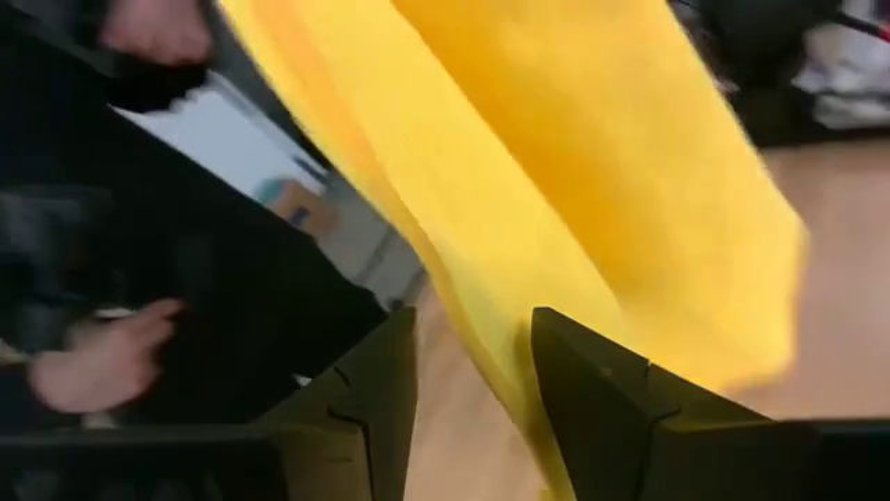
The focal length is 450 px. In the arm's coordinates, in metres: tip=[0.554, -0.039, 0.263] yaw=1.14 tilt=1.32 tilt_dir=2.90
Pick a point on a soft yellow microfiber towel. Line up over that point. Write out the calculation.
Soft yellow microfiber towel: pixel (520, 118)
Where the gripper would land: (486, 326)
Gap right in the image ≈ 0.024 m
Gap up in the image ≈ 0.077 m
Image right, in the arm's axes = (cos(yaw), sin(yaw)) = (cos(1.14), sin(1.14)) = (0.418, 0.909)
Image up, in the arm's axes = (-sin(yaw), cos(yaw)) = (-0.909, 0.418)
Move = gap right × image right + gap up × image up = 0.024 × (0.418, 0.909) + 0.077 × (-0.909, 0.418) = (-0.060, 0.054) m
Goal = tip + move = (0.554, -0.039) + (-0.060, 0.054) = (0.494, 0.015) m
Length of the move = √((-0.060)² + 0.054²) = 0.081 m
Lined up to begin with (within 0.02 m)? 0.081 ≥ 0.02, so no
